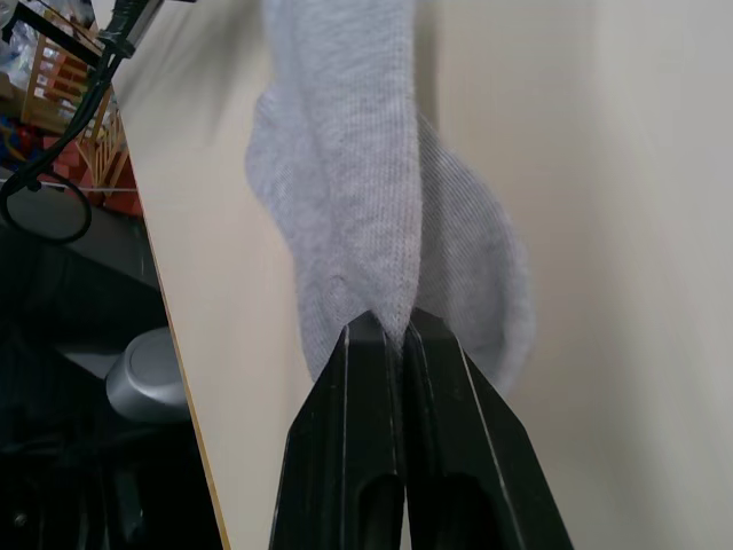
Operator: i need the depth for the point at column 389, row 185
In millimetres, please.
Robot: 99 millimetres
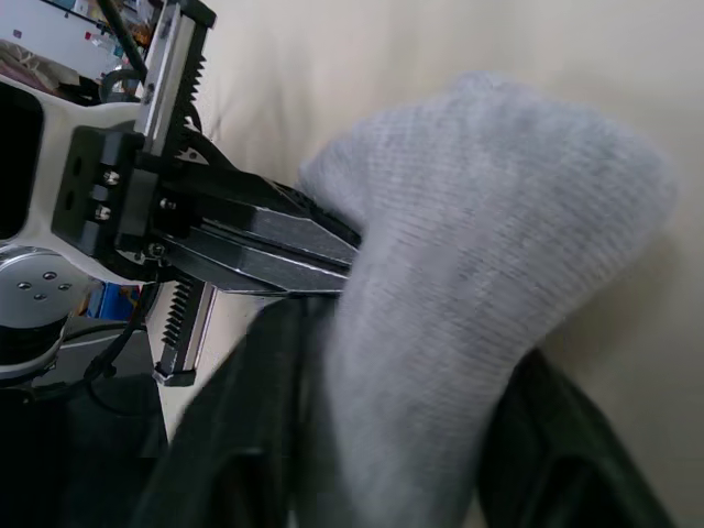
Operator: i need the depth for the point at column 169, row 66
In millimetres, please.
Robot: 126 millimetres
